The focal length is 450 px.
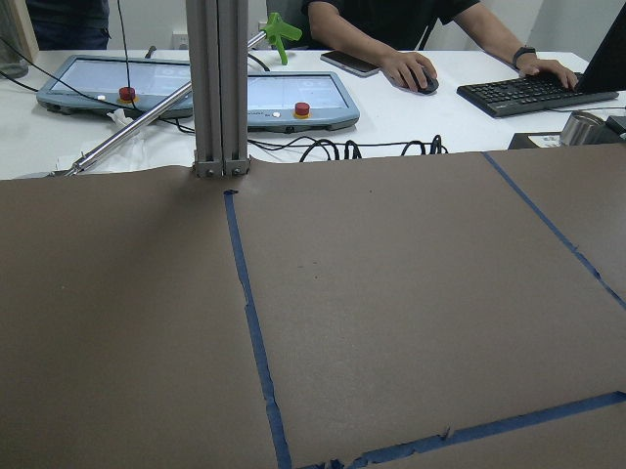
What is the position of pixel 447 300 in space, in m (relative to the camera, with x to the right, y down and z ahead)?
(0.138, 0.065, 0.469)

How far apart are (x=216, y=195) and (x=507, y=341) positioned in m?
0.360

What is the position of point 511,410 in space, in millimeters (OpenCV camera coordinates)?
(166, 146, 382)

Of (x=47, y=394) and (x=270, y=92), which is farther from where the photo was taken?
(x=270, y=92)

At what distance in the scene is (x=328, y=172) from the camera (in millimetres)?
620

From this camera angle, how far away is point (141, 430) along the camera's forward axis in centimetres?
34.0

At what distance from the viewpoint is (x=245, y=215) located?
53.6cm

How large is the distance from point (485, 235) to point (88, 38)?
48.63 inches

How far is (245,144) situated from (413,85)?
656 mm

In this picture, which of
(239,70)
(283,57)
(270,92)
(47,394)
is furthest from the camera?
(283,57)

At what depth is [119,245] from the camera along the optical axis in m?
0.479

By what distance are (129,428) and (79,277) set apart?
0.560 ft

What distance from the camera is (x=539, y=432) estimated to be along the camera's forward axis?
0.371 meters

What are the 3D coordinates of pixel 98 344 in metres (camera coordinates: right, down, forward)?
(-0.185, 0.092, 0.390)

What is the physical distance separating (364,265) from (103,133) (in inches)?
23.04

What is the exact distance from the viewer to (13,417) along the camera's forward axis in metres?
0.336

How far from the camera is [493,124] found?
1.002 metres

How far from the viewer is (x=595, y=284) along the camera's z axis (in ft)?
1.668

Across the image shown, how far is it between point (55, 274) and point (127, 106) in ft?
1.612

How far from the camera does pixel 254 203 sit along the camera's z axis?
21.76 inches

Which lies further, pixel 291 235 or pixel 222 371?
pixel 291 235

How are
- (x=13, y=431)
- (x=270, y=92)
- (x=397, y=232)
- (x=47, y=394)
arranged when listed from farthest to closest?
(x=270, y=92)
(x=397, y=232)
(x=47, y=394)
(x=13, y=431)

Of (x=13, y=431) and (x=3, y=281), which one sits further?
(x=3, y=281)
